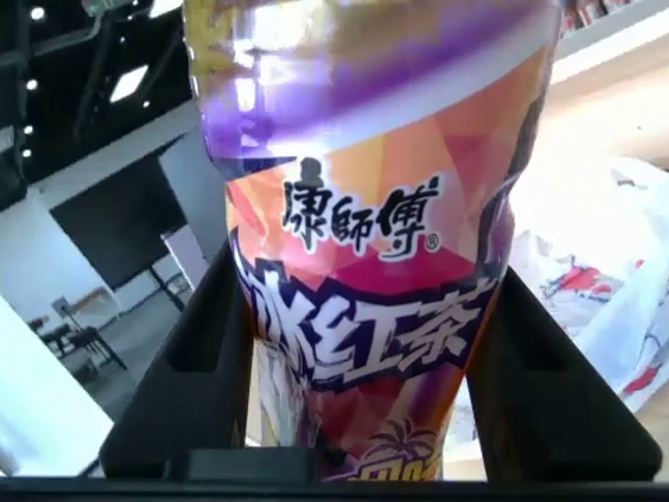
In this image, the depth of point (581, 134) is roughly 617 millimetres.
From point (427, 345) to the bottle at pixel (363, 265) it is 22 millimetres.
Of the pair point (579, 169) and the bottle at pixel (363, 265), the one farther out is point (579, 169).
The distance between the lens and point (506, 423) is 82 millimetres.
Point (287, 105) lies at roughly 61 millimetres from the camera.
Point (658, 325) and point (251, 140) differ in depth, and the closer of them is point (251, 140).
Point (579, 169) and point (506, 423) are 470 millimetres apart.
